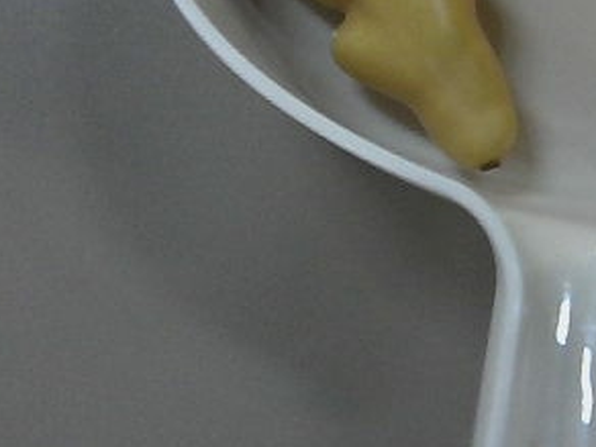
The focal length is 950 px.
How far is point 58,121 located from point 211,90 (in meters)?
0.038

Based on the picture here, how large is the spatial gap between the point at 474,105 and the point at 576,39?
0.131 ft

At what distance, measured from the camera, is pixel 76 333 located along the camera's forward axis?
0.237m

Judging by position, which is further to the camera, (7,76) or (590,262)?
(7,76)

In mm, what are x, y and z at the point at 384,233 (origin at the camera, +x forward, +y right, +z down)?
(232, 21, 3)

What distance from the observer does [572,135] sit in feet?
0.743

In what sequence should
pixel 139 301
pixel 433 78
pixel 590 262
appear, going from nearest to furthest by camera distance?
1. pixel 590 262
2. pixel 433 78
3. pixel 139 301

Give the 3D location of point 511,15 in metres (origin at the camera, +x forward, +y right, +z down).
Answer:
(0.232, 0.054, -0.052)

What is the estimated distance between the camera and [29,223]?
0.241m

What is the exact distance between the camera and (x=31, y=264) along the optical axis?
240 millimetres

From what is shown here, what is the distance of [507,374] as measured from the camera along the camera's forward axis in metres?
0.156

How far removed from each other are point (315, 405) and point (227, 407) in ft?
0.067

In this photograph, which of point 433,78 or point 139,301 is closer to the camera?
point 433,78

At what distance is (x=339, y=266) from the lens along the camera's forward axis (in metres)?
0.232

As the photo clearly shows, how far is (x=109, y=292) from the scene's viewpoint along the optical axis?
0.237 m

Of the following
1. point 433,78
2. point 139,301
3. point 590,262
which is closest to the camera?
point 590,262

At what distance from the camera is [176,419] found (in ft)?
0.765

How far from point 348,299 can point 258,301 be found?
2.1cm

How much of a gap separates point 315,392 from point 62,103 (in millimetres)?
94

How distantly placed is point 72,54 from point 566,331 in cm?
14.6

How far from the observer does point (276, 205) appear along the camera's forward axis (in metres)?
0.235

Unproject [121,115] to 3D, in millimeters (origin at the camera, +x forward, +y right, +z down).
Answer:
(241, -43, -27)
